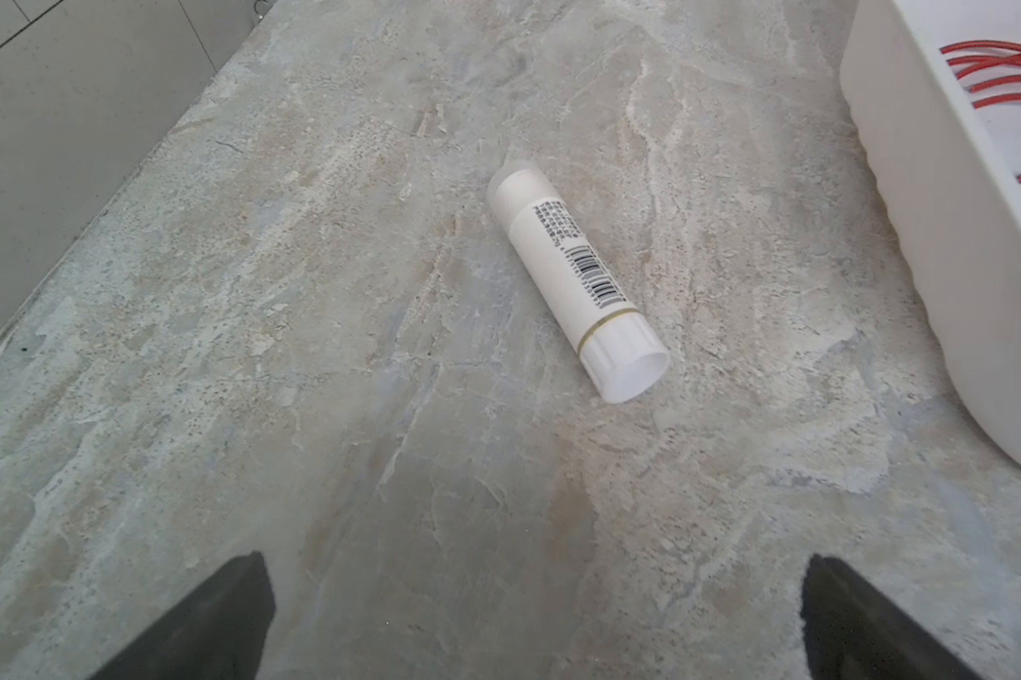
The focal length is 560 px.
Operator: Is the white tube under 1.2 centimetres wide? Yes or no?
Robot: no
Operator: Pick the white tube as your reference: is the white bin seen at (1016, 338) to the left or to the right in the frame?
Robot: right
